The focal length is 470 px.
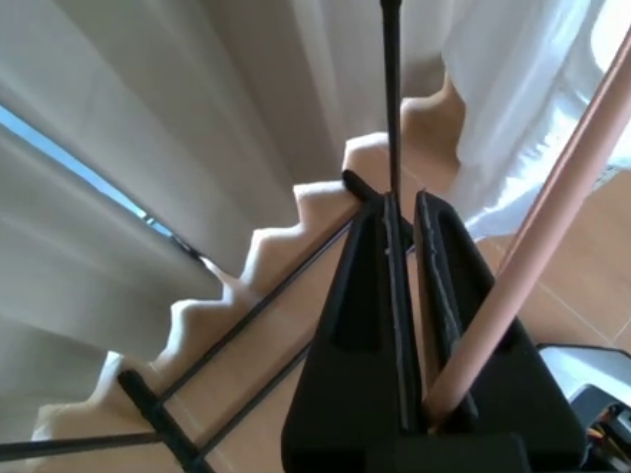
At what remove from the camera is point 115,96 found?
65.2cm

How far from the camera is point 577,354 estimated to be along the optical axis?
799mm

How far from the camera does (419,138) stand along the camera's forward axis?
49.12 inches

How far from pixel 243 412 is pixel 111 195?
0.596 m

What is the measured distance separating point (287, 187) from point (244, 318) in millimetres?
344

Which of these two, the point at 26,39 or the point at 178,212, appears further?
the point at 178,212

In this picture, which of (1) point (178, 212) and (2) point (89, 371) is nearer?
(1) point (178, 212)

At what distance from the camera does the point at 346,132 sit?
122.0 centimetres

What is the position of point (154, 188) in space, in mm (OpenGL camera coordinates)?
(-260, 79, -794)

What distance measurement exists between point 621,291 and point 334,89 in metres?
0.822

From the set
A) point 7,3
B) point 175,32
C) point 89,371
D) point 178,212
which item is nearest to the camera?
point 7,3

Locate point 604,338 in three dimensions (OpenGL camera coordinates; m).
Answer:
(0.669, -0.238, -1.008)

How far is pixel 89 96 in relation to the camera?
614 mm

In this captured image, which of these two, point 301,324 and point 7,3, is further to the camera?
point 301,324

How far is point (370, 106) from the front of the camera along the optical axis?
115.9 cm

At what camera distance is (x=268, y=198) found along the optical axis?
44.17 inches

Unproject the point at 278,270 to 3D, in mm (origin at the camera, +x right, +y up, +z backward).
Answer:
(-90, -86, -1223)

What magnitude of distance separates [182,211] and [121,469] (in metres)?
0.661

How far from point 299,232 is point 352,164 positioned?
242mm

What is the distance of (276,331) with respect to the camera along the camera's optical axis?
117.0 cm

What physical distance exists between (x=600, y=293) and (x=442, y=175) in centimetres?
48.3

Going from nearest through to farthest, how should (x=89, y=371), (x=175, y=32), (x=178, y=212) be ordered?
(x=175, y=32), (x=178, y=212), (x=89, y=371)

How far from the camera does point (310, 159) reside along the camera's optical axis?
111.6 centimetres
